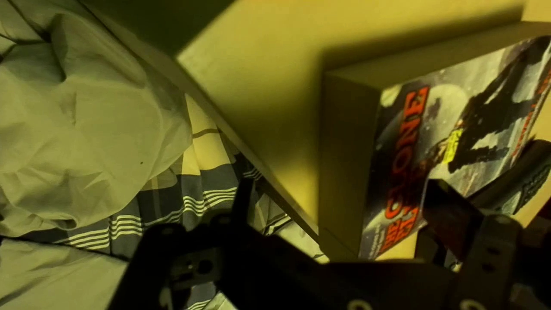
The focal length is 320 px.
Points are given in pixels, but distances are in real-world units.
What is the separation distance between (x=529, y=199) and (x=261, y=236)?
1.130ft

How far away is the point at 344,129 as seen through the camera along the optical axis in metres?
0.133

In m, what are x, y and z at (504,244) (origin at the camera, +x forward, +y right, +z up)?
(0.096, 0.069, -0.027)

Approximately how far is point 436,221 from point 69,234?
1.783 ft

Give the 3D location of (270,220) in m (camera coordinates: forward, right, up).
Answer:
(0.776, -0.017, -0.157)

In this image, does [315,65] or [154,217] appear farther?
[154,217]

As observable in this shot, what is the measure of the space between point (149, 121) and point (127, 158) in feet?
0.204

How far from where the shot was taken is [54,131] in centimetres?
37.3

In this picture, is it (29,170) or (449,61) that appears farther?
(29,170)

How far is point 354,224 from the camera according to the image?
0.151 m

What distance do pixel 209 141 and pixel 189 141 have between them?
0.075 meters

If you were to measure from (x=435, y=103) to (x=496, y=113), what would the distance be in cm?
6.9

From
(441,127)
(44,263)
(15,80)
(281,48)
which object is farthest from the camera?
(44,263)

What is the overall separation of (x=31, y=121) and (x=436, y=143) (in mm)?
406

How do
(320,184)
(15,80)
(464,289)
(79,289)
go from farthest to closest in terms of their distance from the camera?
(79,289), (15,80), (320,184), (464,289)

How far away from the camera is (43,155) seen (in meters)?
0.371

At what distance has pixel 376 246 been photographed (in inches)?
6.35

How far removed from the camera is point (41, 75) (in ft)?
1.052

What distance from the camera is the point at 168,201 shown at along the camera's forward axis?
1.822ft

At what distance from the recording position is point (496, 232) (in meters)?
0.108

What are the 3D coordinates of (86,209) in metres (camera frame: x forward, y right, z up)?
(0.388, -0.235, -0.065)

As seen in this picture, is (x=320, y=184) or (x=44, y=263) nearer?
(x=320, y=184)

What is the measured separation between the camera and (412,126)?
0.129m
